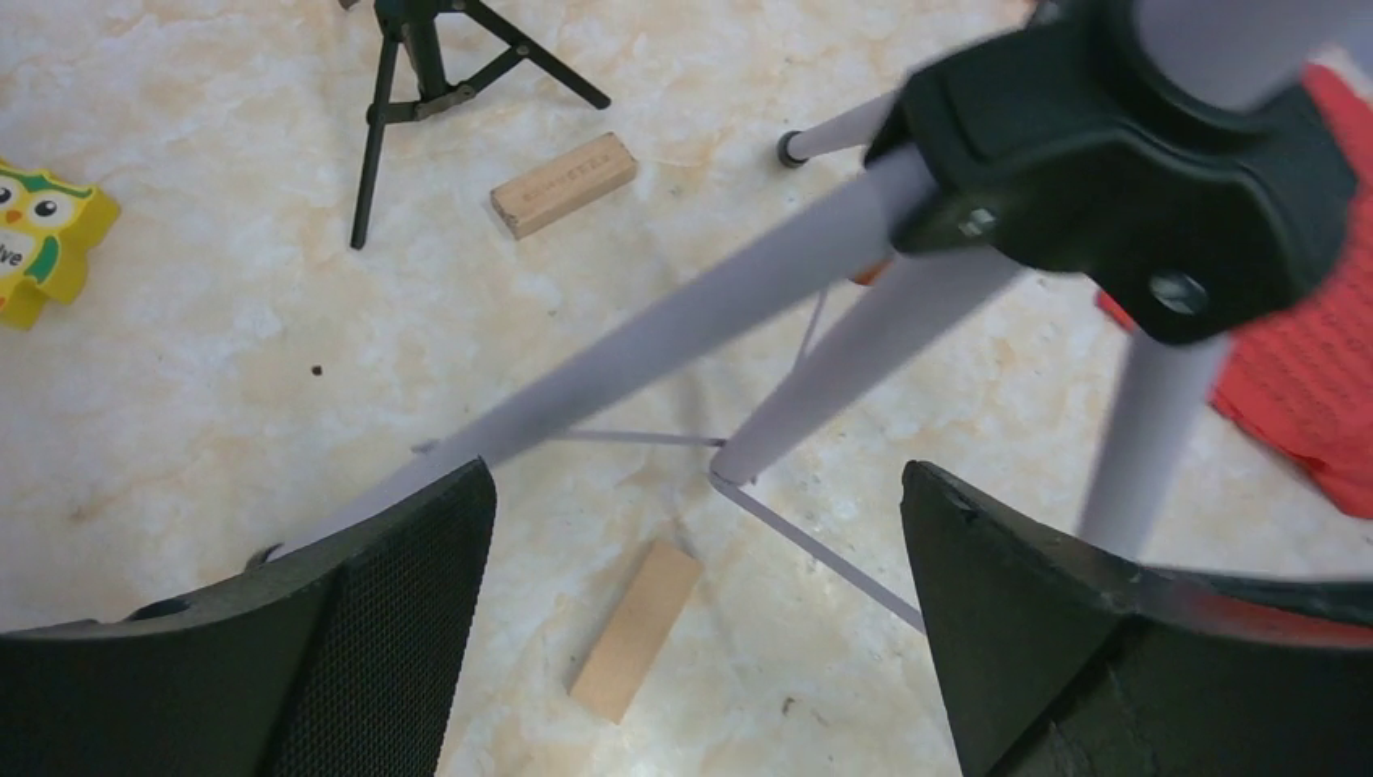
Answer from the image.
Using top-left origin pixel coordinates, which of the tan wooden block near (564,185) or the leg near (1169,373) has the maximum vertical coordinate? The leg.
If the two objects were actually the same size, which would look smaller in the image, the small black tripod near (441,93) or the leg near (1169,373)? The small black tripod.
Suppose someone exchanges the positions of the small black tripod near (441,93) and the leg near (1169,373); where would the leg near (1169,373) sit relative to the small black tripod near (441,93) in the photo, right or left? Left.
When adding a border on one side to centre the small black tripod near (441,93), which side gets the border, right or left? Left.
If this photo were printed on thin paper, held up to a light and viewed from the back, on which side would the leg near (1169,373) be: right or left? Left.
